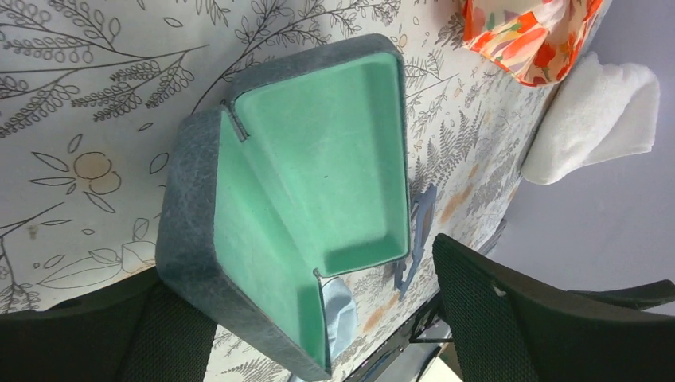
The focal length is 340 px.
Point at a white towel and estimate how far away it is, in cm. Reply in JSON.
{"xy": [597, 119], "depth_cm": 53.0}
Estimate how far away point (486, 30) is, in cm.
19.1
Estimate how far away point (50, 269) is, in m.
0.119
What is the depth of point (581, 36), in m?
0.274
